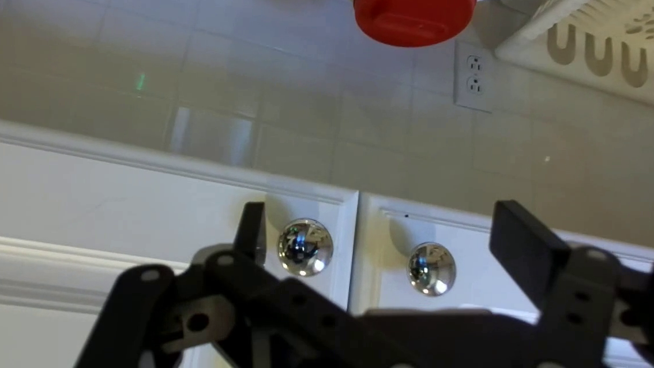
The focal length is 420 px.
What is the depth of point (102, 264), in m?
0.222
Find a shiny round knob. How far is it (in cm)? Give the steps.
Location: (304, 241)
Endpoints: (277, 247), (333, 247)
Size in the image = 333 - 277 = 56 px
Physical size: about 3.2 cm
Depth = focal length * physical size / size in the image = 420 * 3.2 / 56 = 24.0 cm
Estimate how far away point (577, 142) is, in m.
0.750
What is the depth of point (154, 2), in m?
0.598
